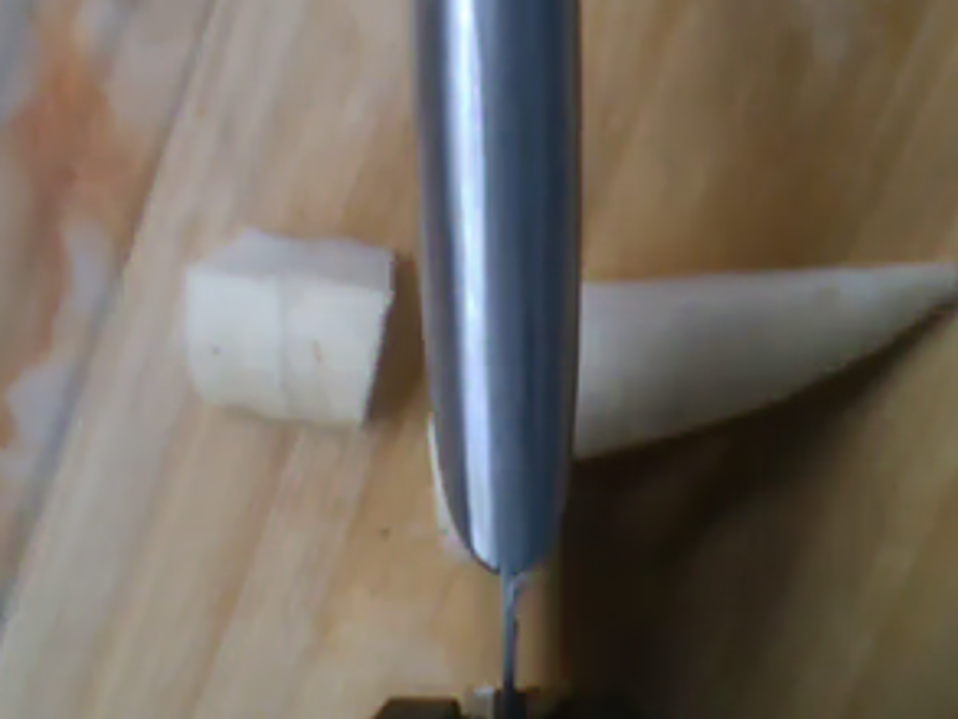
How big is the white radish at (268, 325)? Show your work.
Actual span ≈ 4.2 cm
Opposite edges: (183, 317), (385, 337)
Span in pixels = sqrt((385 - 183)^2 + (337 - 317)^2) = 203 px
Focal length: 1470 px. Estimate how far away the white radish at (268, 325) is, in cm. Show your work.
Distance = focal length * actual span / span in pixels = 1470 * 4.2 / 203 = 30.4 cm
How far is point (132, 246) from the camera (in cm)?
32.6
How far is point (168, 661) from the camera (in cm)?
32.7
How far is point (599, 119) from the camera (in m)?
0.31
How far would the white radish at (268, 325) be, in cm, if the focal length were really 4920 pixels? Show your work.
Distance = focal length * actual span / span in pixels = 4920 * 4.2 / 203 = 101.8 cm
